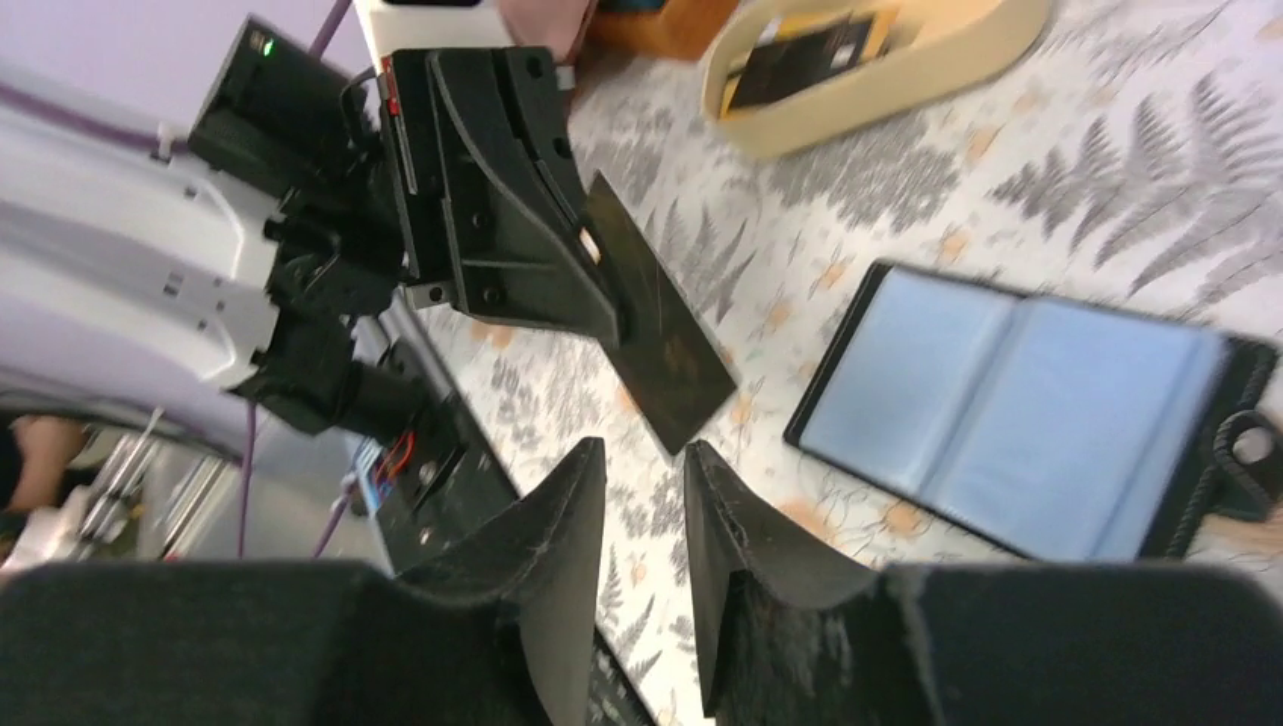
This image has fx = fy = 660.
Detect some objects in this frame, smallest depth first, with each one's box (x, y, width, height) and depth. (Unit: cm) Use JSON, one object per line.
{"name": "black rectangular object", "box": [784, 260, 499, 298], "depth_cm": 21.1}
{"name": "beige tray", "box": [701, 0, 352, 159], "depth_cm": 30.9}

